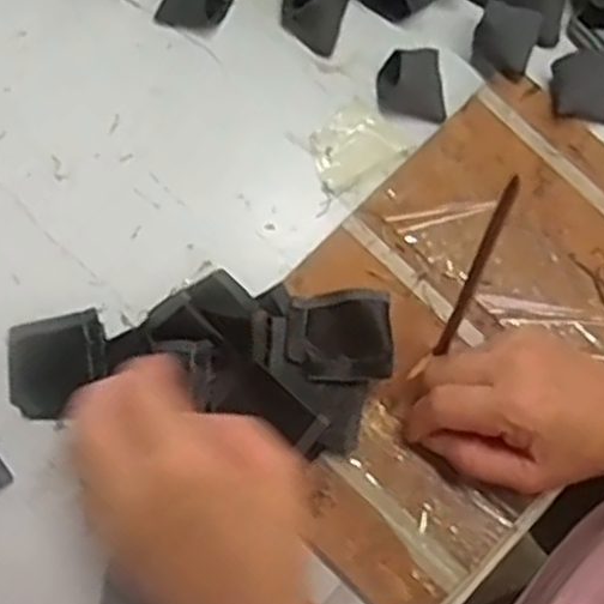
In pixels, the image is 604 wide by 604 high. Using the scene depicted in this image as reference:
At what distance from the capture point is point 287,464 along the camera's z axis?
36.3 cm

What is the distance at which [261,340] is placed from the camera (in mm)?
461

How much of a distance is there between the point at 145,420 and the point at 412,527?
0.554ft

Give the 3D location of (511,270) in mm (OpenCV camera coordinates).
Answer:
(114, -17, 485)

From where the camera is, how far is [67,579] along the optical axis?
471 mm

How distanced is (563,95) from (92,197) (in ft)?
0.90

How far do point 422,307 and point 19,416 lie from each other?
225 mm

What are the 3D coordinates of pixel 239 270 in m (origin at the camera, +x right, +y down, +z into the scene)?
(-0.035, -0.017, 0.505)

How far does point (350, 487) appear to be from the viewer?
461mm

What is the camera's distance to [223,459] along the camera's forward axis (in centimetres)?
34.9

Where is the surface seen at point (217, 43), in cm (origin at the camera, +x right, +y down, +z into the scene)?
(-4.9, -15.0, 54.1)

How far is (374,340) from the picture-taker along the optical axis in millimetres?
451

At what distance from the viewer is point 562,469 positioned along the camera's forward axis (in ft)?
1.38

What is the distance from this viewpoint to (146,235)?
0.51 m

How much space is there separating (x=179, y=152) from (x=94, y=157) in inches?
1.91

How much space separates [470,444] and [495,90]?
211mm

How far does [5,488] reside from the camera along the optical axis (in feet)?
1.55

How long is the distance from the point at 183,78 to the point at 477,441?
272 millimetres
